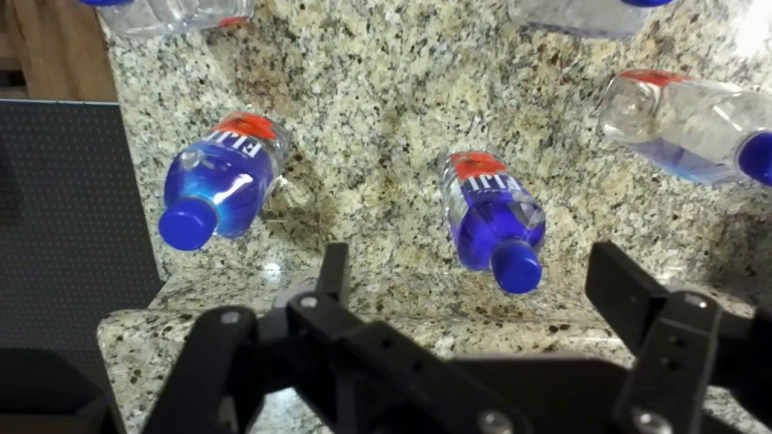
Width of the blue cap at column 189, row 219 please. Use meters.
About 0.029 metres.
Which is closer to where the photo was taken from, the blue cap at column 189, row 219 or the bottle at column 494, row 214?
The blue cap.
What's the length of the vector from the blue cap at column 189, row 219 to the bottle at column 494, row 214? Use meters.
About 0.200 metres.
